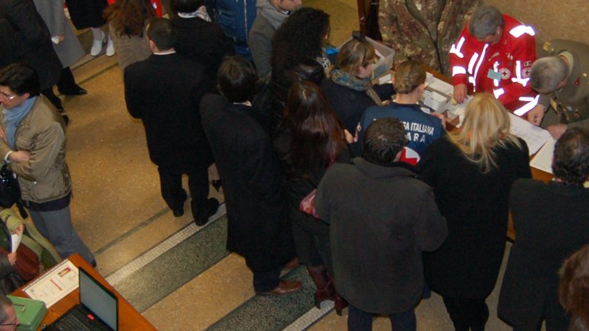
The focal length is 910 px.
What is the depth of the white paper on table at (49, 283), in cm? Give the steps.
Edge pixels: (32, 299), (77, 267)
True size ~ 27.5 cm
Size in the image = sqrt((77 - 32)**2 + (299 - 267)**2) = 55 px
Distance = focal length * true size / size in the image = 910 * 27.5 / 55 = 455.0 cm
